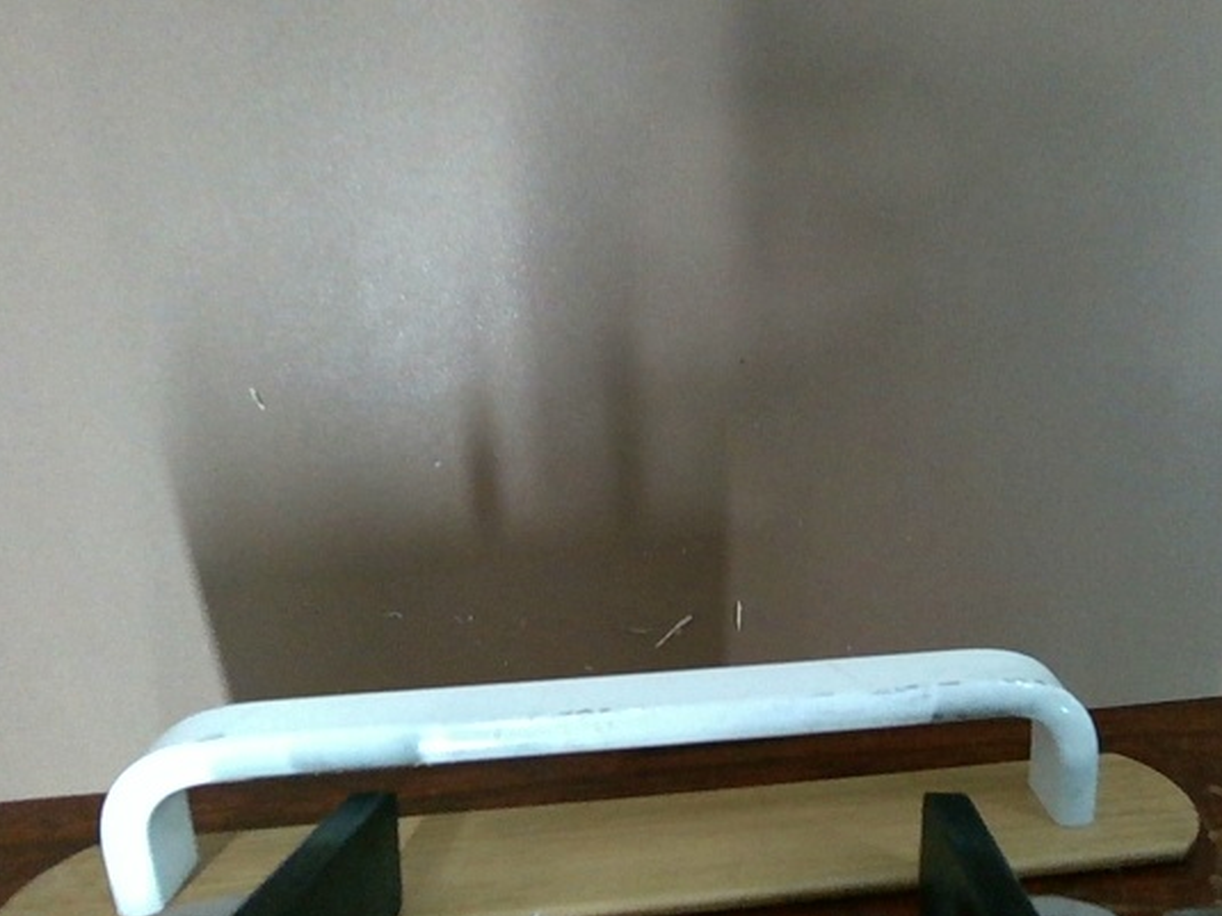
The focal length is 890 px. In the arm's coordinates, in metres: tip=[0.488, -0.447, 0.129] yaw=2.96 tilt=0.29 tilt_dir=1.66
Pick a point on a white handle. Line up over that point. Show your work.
White handle: pixel (243, 741)
Spot straight below the gripper: (653, 524)
Error right in the picture ≈ -0.068 m
Error up in the picture ≈ 0.026 m, after correcting for the viewing angle (in raw pixels, the point is below the landing spot)
Picture right, in the arm's axes = (cos(yaw), sin(yaw)) = (cos(2.96), sin(2.96)) = (-0.984, 0.181)
Picture up, in the arm's axes = (-sin(yaw), cos(yaw)) = (-0.181, -0.984)
Move = error right × picture right + error up × picture up = -0.068 × (-0.984, 0.181) + 0.026 × (-0.181, -0.984) = (0.062, -0.038) m
Goal = tip + move = (0.488, -0.447) + (0.062, -0.038) = (0.550, -0.485) m
Distance to move = √(0.062² + (-0.038)²) = 0.073 m
Lined up before moving (within 0.02 m)? 0.073 ≥ 0.02, so no
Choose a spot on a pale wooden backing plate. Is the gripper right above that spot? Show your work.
Pale wooden backing plate: pixel (729, 848)
Spot straight below the gripper: (653, 524)
Error right in the picture ≈ 0.012 m
Error up in the picture ≈ -0.006 m
Picture right, in the arm's axes = (cos(yaw), sin(yaw)) = (cos(2.96), sin(2.96)) = (-0.984, 0.181)
Picture up, in the arm's axes = (-sin(yaw), cos(yaw)) = (-0.181, -0.984)
Move = error right × picture right + error up × picture up = 0.012 × (-0.984, 0.181) + (-0.006) × (-0.181, -0.984) = (-0.011, 0.008) m
Goal = tip + move = (0.488, -0.447) + (-0.011, 0.008) = (0.477, -0.439) m
Distance to move = √((-0.011)² + 0.008²) = 0.014 m
Lined up (within 0.02 m)? 0.014 < 0.02, so yes
